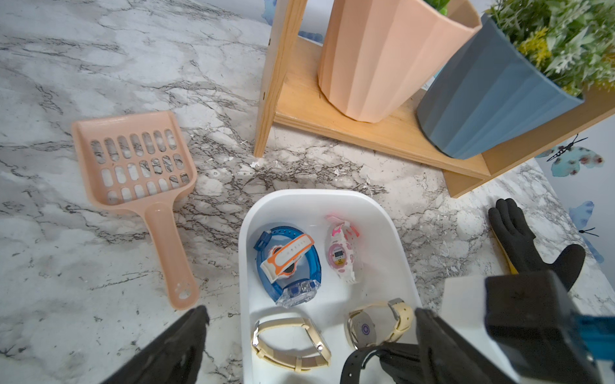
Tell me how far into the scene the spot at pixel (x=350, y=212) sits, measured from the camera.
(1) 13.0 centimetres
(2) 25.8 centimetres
(2)
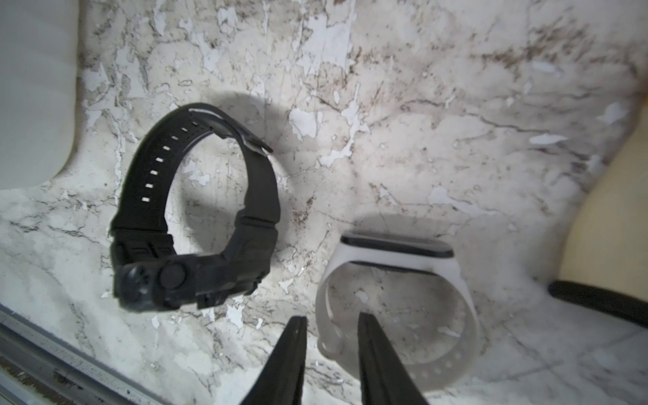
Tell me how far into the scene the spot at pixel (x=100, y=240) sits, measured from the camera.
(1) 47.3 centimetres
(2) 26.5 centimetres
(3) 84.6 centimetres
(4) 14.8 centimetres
(4)
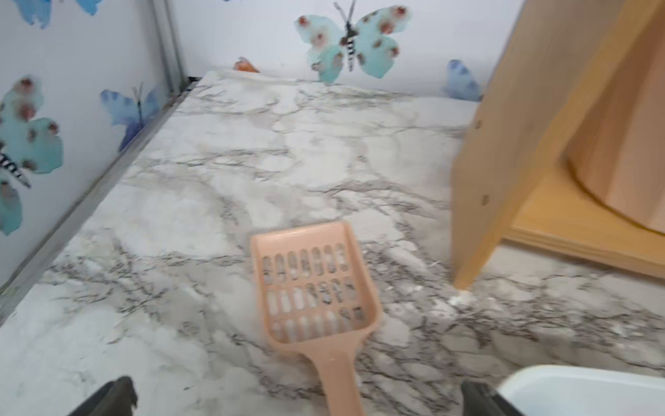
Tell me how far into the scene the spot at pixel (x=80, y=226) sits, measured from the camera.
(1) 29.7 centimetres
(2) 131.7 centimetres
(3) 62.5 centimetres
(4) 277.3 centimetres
(1)
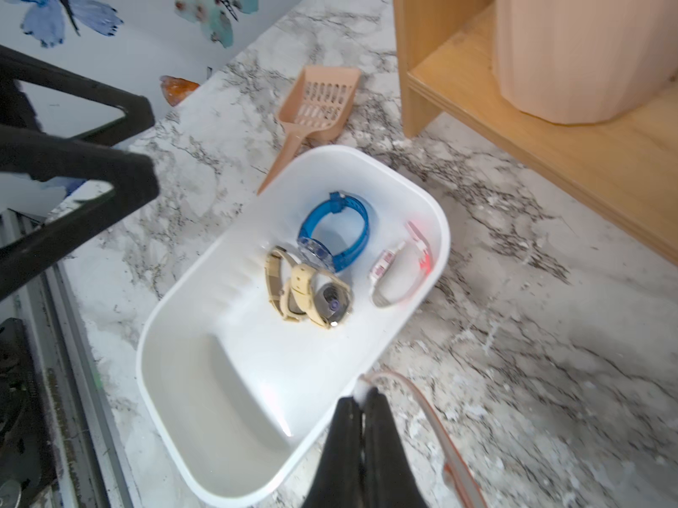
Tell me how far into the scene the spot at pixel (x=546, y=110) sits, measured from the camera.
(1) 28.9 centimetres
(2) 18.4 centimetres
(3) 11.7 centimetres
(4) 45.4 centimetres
(2)
